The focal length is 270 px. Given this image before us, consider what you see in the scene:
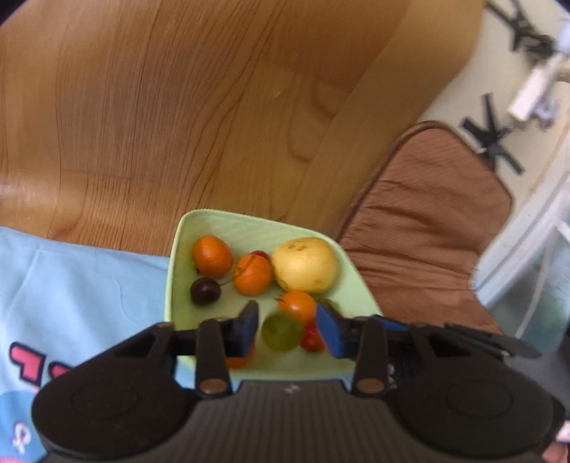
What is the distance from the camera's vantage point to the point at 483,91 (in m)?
0.227

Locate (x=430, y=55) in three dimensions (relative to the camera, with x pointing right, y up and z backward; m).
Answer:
(0.127, 0.174, -0.171)

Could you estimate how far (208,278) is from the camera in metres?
0.213

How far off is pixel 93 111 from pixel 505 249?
0.718 m

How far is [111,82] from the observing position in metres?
0.149

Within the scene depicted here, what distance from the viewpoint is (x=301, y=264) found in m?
0.237

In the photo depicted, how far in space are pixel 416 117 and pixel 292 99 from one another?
5.33 inches

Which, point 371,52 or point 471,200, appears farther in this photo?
point 471,200

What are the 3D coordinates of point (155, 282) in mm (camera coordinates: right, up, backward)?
(-121, -33, -212)

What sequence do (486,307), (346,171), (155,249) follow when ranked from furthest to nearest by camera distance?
(486,307), (346,171), (155,249)

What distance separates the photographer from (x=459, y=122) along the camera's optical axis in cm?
25.7

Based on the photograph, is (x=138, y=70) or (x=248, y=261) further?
(x=248, y=261)

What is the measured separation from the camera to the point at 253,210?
288 mm

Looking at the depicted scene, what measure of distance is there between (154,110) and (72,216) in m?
0.142

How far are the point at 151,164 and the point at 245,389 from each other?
23.3 centimetres

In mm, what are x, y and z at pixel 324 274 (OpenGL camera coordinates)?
(29, -26, -238)

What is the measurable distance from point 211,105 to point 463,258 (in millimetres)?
473

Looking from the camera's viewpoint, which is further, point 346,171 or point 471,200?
point 471,200

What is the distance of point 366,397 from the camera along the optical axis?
5.5 cm

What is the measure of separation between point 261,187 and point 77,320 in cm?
21.6

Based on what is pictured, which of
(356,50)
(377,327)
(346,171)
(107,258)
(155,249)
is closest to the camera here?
(377,327)

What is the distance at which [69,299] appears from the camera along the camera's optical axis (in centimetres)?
15.4

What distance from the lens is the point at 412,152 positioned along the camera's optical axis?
261mm
